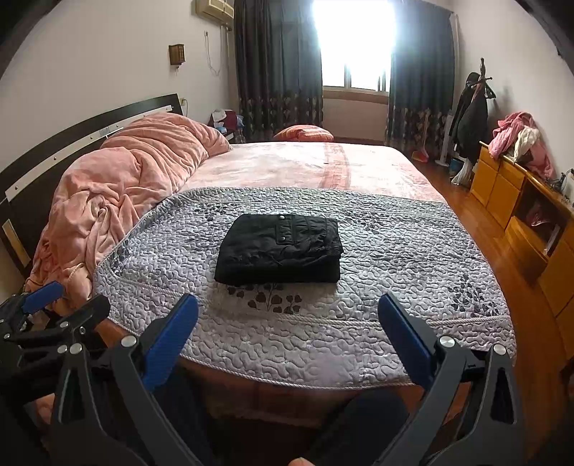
- which one is more distant point 111,170 or point 183,181
= point 183,181
- distance point 111,170 and point 183,181
(Unit: centimetres) Just the number.
= 47.4
- In this picture, how far from the camera is point 348,123 in centimetres? Just the number.
= 302.2
- How far does point 272,151 lie from the point of view of this shot in centimetres? Just the number.
= 150.4
